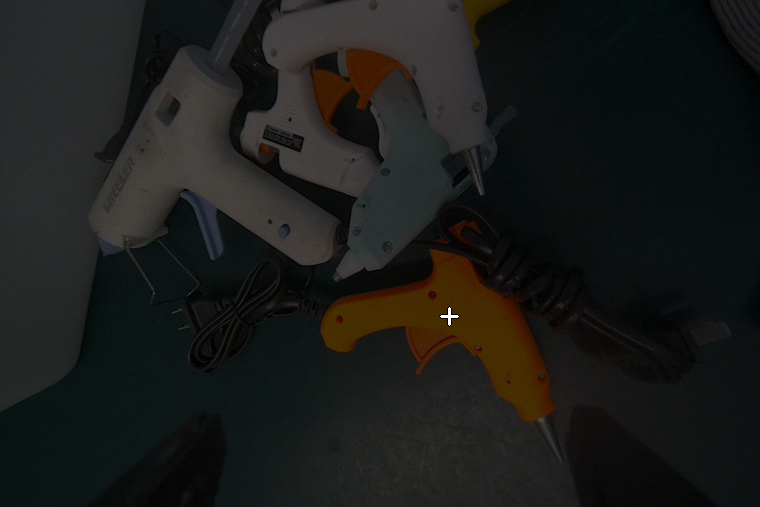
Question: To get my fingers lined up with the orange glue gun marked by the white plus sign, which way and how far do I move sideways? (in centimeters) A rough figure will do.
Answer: 3 cm to the right

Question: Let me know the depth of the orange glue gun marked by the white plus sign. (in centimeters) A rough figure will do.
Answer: 21 cm

